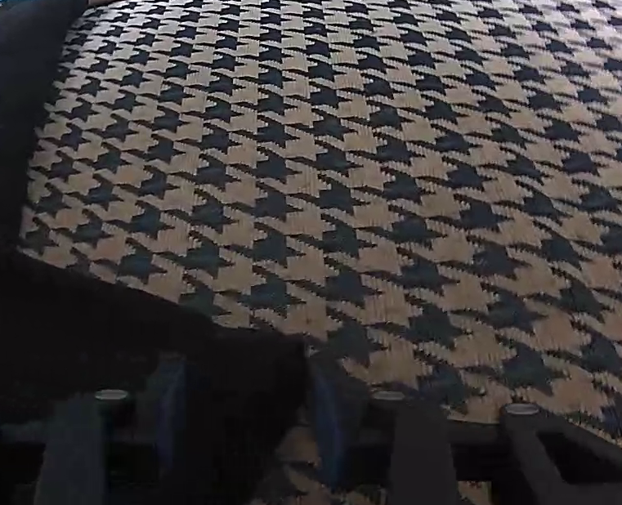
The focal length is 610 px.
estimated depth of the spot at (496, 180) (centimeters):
22
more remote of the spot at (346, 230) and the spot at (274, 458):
spot at (346, 230)
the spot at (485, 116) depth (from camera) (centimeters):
25
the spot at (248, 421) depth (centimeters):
15
